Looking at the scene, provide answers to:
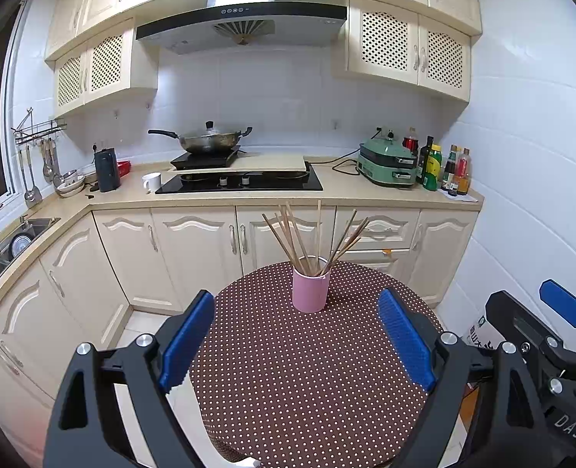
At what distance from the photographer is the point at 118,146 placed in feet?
4.164

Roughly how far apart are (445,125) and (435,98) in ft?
0.646

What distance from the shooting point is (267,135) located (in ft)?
4.303

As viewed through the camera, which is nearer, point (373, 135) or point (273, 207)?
point (273, 207)

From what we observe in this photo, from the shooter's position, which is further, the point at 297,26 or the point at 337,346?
the point at 297,26

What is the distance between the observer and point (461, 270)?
1.090 m

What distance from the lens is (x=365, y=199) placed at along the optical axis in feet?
2.978

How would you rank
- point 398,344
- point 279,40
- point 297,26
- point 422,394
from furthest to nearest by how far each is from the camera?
point 279,40 > point 297,26 > point 422,394 > point 398,344

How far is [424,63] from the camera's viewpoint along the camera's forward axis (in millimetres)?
807

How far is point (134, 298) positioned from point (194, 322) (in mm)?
1475

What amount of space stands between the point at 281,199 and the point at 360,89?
2.884ft

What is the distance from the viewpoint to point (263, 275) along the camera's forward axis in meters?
0.632

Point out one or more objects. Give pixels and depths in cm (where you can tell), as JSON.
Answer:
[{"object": "brown dotted cloth", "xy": [307, 375], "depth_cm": 37.9}, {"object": "counter", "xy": [353, 192], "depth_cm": 96.1}, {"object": "pink cup", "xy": [311, 289], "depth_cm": 48.1}, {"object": "green cooker", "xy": [388, 165], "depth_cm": 98.4}, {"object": "sink", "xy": [26, 236]}, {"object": "wok", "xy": [209, 140], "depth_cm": 96.8}]

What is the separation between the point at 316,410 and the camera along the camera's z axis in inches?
12.50

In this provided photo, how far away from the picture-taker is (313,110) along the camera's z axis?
1.235 meters

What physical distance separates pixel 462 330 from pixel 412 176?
928 millimetres

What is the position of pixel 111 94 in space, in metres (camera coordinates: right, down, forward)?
(-0.987, -0.754, 0.872)

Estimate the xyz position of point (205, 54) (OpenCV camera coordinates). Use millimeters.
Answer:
(-492, -1033, 1033)
